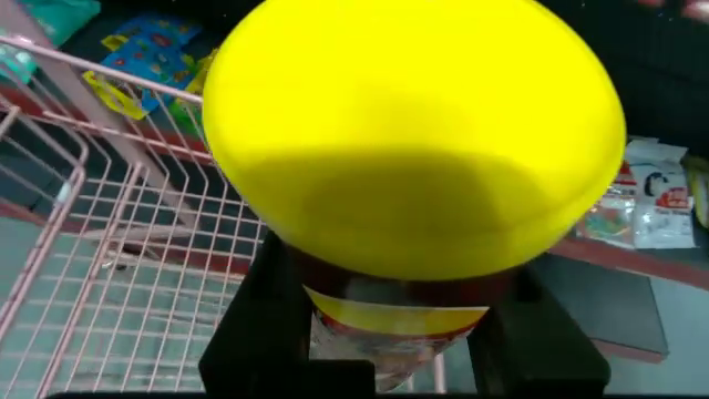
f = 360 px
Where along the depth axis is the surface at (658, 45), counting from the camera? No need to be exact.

64 cm

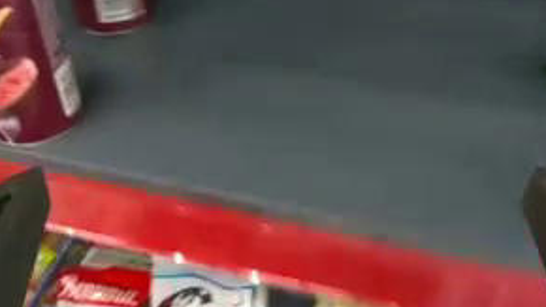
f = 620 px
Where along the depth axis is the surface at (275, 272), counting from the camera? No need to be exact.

37 cm

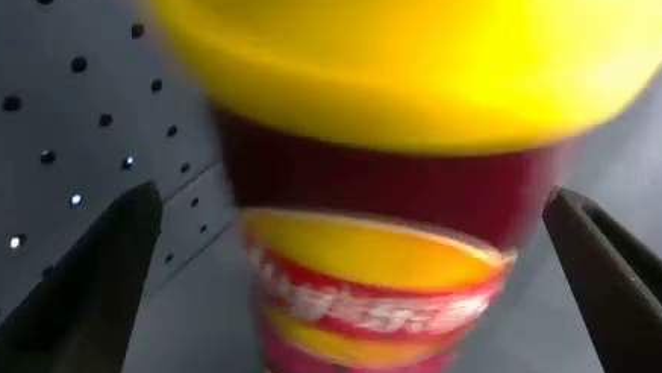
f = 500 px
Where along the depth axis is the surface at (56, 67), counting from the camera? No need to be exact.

19 cm

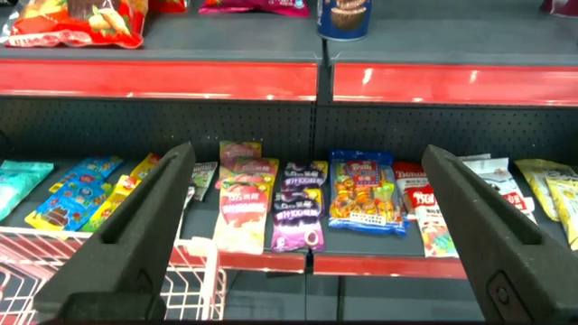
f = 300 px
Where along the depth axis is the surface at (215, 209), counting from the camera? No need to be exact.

69 cm

